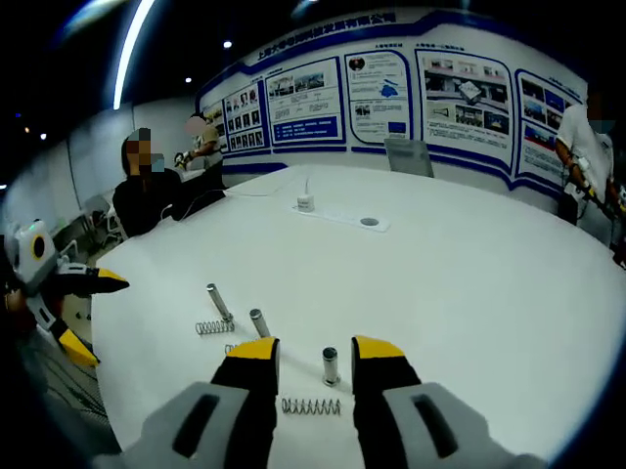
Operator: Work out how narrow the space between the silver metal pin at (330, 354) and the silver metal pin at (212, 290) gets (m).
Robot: ~0.14 m
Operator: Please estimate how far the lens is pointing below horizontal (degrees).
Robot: ~28 degrees
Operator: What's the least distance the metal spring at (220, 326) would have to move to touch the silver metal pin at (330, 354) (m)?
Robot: ~0.13 m
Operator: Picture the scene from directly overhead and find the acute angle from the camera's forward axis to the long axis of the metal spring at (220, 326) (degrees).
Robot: ~82 degrees
